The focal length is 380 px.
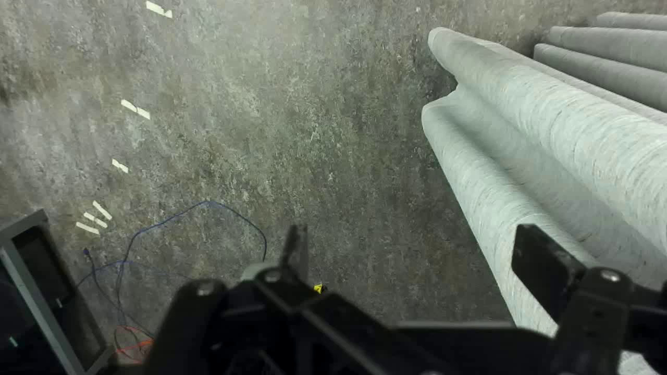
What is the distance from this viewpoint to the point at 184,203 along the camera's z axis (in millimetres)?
1619

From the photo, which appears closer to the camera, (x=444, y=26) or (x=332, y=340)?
(x=332, y=340)

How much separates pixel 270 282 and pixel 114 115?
66.18 inches

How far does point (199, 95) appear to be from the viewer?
1.427 metres

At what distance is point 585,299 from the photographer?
9.6 centimetres

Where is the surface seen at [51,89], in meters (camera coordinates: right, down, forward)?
(-1.132, -0.395, 1.527)

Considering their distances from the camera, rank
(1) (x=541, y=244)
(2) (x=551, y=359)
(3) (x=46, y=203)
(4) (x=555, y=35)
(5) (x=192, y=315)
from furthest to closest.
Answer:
(3) (x=46, y=203), (4) (x=555, y=35), (1) (x=541, y=244), (5) (x=192, y=315), (2) (x=551, y=359)

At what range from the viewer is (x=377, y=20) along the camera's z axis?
123.2cm

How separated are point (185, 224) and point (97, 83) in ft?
2.128

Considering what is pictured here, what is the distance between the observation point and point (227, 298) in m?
0.110

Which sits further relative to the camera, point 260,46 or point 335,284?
point 335,284

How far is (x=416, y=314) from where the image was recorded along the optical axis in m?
1.610

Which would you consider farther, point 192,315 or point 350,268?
point 350,268

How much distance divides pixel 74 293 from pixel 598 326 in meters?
2.352

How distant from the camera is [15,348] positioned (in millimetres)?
1639

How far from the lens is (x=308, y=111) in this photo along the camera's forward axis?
54.30 inches

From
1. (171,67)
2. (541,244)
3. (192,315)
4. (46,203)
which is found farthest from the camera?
(46,203)

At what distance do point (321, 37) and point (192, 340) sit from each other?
1.308m

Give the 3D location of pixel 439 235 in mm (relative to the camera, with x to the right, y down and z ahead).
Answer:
(398, 181, 1467)

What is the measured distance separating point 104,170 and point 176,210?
347 millimetres

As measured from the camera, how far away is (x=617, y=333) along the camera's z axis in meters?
0.084

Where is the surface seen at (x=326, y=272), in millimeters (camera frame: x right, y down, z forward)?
(-35, 354, 1618)

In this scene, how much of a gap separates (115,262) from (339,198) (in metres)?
1.148
